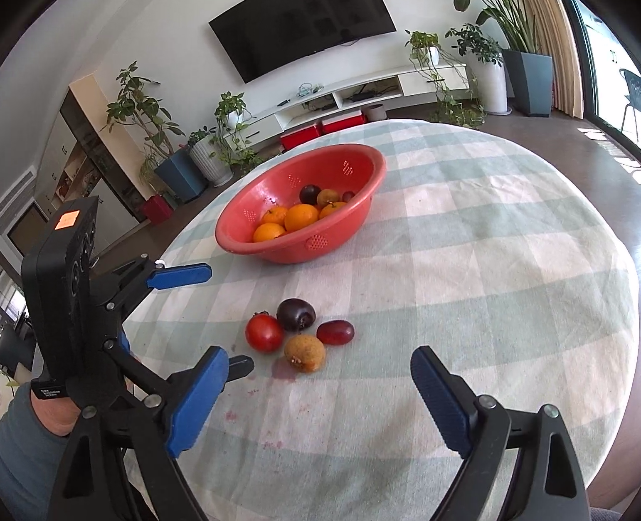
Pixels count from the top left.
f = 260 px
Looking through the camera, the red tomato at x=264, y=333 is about 18cm away.
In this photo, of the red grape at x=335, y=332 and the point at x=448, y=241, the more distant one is the point at x=448, y=241.
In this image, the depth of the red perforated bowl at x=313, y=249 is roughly 22cm.
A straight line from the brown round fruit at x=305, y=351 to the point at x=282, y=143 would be 222cm long.
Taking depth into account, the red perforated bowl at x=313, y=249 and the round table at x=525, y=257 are 18cm apart.
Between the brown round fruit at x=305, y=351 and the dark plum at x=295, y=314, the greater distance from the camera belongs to the dark plum.
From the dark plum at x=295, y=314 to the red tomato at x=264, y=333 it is 3cm.
